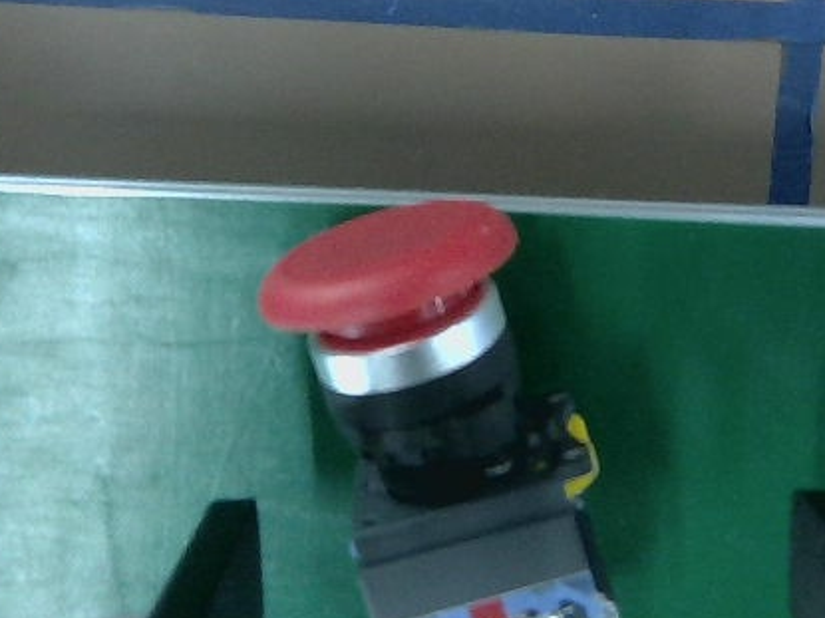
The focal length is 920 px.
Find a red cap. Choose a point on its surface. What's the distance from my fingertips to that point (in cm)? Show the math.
Where the fingertips would meet: pixel (521, 523), depth ≈ 16.0 cm
Red cap: pixel (378, 269), depth ≈ 13.3 cm
Ahead = object depth - fingertip depth = 13.3 - 16.0 = -2.7 cm
Right of the fingertips ≈ -2.3 cm
Down from the fingertips ≈ -4.7 cm
Total distance = sqrt(ahead^2 + right^2 + down^2) = sqrt((-2.7)^2 + (-2.3)^2 + (-4.7)^2) = 5.9 cm
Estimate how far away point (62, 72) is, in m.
0.22
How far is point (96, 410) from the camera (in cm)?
16.0
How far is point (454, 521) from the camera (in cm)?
13.5
